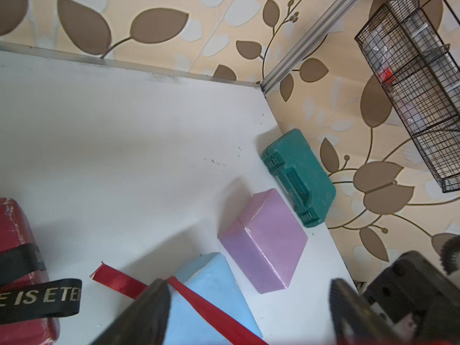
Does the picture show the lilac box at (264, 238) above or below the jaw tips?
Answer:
above
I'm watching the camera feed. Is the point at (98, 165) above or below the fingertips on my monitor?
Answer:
above
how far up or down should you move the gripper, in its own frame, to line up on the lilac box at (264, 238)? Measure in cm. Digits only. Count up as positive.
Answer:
-17.7
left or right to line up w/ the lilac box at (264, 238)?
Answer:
right
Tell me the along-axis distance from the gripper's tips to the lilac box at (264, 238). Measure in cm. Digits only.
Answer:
21.7
